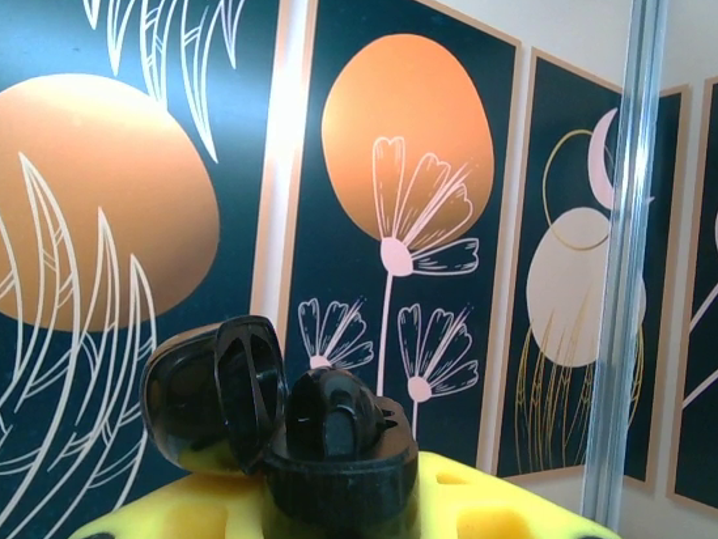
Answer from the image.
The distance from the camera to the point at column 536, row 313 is 77.4 cm.
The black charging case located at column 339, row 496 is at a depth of 6.2 cm.
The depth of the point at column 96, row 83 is 45.4 cm.
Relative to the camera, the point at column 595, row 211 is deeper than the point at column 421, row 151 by 19.2 cm.
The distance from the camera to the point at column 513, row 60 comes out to 73.4 cm.
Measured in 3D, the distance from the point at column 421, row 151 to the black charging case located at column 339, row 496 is 61.9 cm.
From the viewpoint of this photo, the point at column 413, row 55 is 64.2 cm away.
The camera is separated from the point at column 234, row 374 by 7.5 cm.
